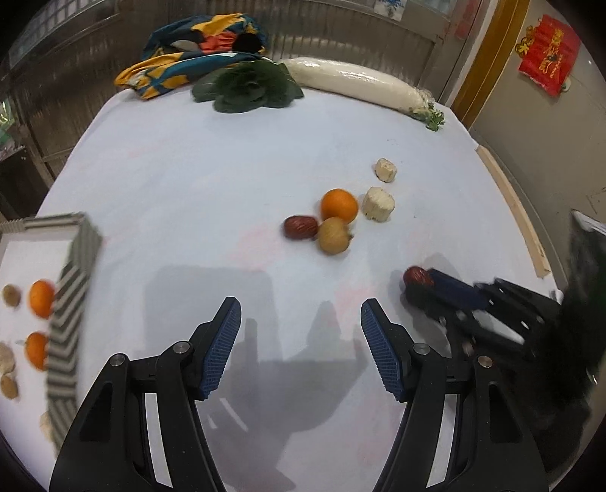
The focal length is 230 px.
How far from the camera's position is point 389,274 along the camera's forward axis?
185 millimetres

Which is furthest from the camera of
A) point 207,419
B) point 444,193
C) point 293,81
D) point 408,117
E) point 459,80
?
point 459,80

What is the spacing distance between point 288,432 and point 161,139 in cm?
32.6

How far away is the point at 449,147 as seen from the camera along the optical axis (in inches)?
13.97

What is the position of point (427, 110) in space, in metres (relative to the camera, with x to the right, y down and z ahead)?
(0.253, -0.273, 0.355)

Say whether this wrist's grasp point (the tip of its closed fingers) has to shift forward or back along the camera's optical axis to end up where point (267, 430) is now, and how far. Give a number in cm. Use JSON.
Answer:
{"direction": "back", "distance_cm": 1.9}

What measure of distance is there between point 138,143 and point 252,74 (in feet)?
0.623

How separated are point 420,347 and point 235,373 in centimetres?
11.1

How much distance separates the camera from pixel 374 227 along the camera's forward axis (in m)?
0.209

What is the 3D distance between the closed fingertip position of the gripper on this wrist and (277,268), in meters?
0.049

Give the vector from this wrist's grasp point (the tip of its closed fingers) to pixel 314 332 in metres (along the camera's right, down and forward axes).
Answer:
(0.011, 0.023, 0.021)

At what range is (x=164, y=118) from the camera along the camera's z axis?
0.263 metres

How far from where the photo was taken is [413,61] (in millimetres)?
441

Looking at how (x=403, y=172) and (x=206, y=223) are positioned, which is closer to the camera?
(x=206, y=223)

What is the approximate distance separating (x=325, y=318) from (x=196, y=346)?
0.328 ft

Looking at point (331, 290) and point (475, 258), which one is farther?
point (475, 258)

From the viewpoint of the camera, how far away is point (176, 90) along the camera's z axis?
1.046ft

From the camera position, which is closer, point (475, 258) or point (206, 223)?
point (206, 223)

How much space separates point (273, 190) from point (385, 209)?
10.4 centimetres

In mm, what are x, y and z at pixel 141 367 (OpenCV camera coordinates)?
(-61, 46, 65)

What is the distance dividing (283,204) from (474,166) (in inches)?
15.79

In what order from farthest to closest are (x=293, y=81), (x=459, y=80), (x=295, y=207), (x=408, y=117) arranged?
(x=459, y=80)
(x=408, y=117)
(x=293, y=81)
(x=295, y=207)

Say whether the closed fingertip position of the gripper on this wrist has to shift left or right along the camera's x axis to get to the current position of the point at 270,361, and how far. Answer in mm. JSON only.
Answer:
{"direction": "left", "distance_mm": 19}

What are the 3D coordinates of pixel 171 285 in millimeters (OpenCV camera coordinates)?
(-94, 28, 151)

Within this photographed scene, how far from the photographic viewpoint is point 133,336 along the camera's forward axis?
125mm

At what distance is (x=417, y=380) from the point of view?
0.200 ft

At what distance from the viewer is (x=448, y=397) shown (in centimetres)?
13.2
